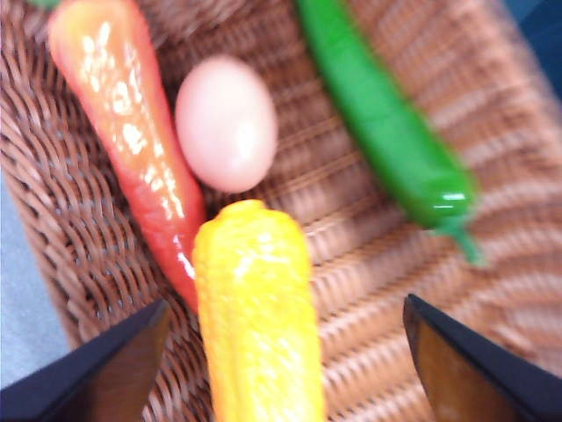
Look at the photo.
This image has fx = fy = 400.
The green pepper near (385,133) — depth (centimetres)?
It's 17.6 centimetres away.
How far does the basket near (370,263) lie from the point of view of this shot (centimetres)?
Estimated at 19.6 centimetres.
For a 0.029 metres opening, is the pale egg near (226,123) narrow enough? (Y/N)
N
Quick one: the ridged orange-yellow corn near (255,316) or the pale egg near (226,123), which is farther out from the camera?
The pale egg is further away.
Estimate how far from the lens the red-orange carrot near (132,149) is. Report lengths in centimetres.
That's 16.4 centimetres.
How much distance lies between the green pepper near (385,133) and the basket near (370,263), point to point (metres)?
They're about 0.063 metres apart.
